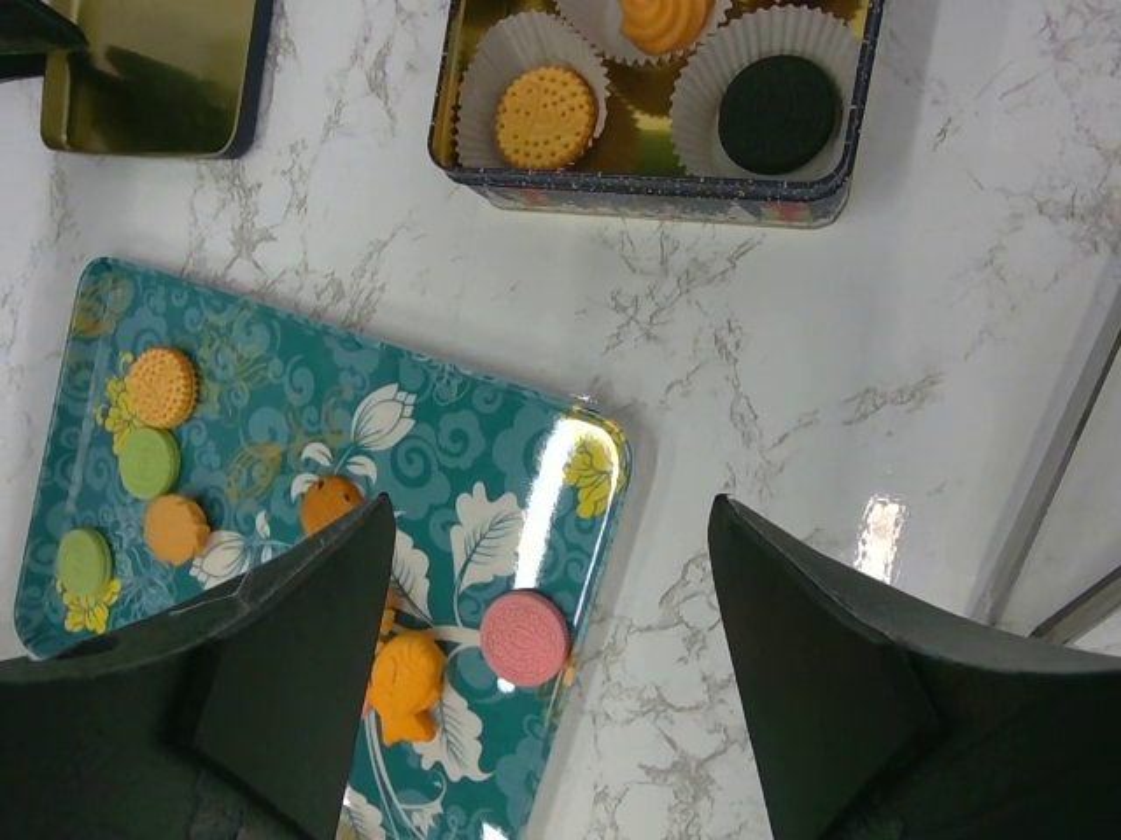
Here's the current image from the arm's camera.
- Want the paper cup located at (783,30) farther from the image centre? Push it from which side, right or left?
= left
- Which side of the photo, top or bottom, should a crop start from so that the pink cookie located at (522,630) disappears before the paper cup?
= bottom
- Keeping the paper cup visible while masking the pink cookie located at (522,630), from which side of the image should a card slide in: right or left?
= left
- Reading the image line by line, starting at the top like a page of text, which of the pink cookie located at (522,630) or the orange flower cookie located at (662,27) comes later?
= the pink cookie
